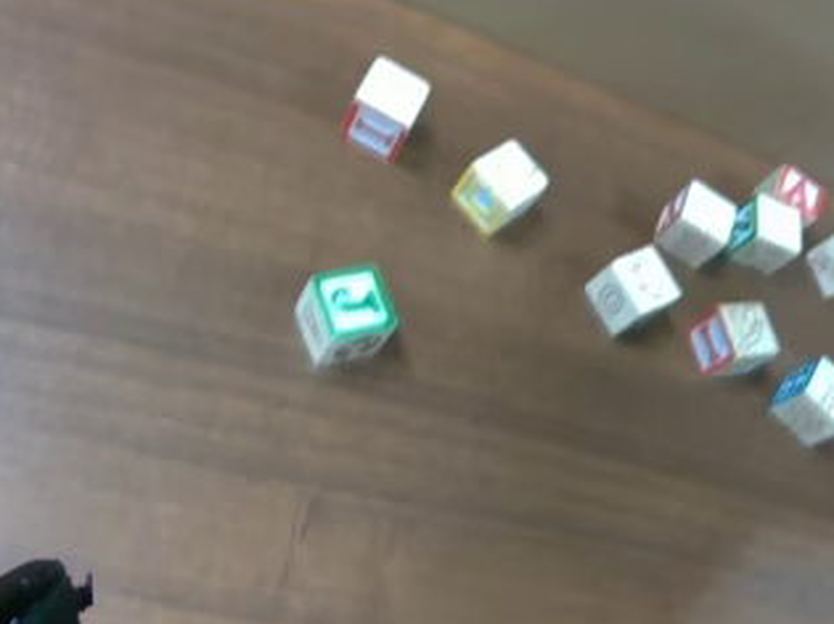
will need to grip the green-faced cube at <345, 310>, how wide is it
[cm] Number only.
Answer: 3.9
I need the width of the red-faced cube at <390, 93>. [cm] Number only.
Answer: 2.9
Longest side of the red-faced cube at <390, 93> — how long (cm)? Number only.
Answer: 4.5
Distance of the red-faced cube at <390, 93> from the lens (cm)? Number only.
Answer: 40.8
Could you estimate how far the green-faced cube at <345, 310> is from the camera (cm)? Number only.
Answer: 34.8
